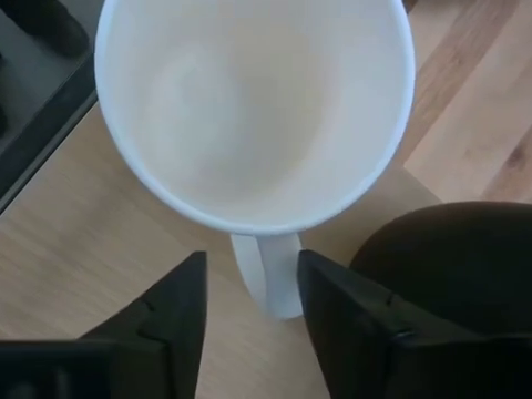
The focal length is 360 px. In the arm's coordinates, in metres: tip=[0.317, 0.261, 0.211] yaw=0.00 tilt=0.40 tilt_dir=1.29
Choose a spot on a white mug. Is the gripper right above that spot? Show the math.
White mug: at (249, 100)
Going straight down, the gripper lands at: (219, 238)
Offset right in the image ≈ 0.002 m
Offset up in the image ≈ 0.055 m
Image right, in the arm's axes = (cos(yaw), sin(yaw)) = (cos(0.00), sin(0.00)) = (1.000, 0.000)
Image up, in the arm's axes = (-sin(yaw), cos(yaw)) = (0.000, 1.000)
Move = offset right × image right + offset up × image up = 0.002 × (1.000, 0.000) + 0.055 × (0.000, 1.000) = (0.002, 0.055) m
Goal = tip + move = (0.317, 0.261) + (0.002, 0.055) = (0.319, 0.316) m
Distance to move = √(0.002² + 0.055²) = 0.055 m
Lined up (within 0.02 m)? 0.055 ≥ 0.02, so no
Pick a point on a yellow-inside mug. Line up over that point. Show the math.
Yellow-inside mug: at (467, 266)
Going straight down, the gripper lands at: (219, 238)
Offset right in the image ≈ 0.072 m
Offset up in the image ≈ -0.002 m
Image right, in the arm's axes = (cos(yaw), sin(yaw)) = (cos(0.00), sin(0.00)) = (1.000, 0.000)
Image up, in the arm's axes = (-sin(yaw), cos(yaw)) = (0.000, 1.000)
Move = offset right × image right + offset up × image up = 0.072 × (1.000, 0.000) + (-0.002) × (0.000, 1.000) = (0.072, -0.002) m
Goal = tip + move = (0.317, 0.261) + (0.072, -0.002) = (0.389, 0.259) m
Distance to move = √(0.072² + (-0.002)²) = 0.072 m
Lined up before the move (within 0.02 m)? 0.072 ≥ 0.02, so no
